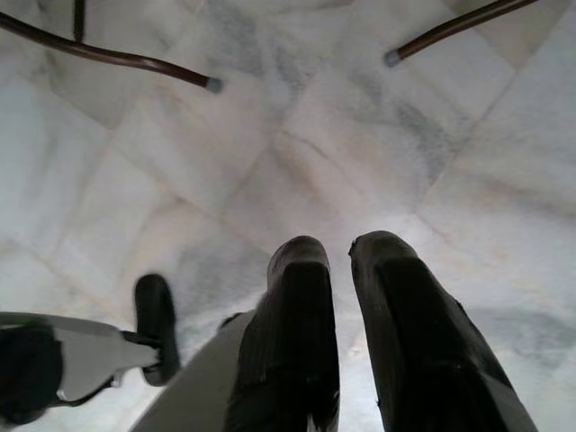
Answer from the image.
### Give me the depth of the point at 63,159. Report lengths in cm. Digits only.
72.5

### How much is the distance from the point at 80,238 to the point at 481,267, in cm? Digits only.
76.6

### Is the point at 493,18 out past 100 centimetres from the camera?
No.

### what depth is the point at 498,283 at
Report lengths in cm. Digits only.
62.9

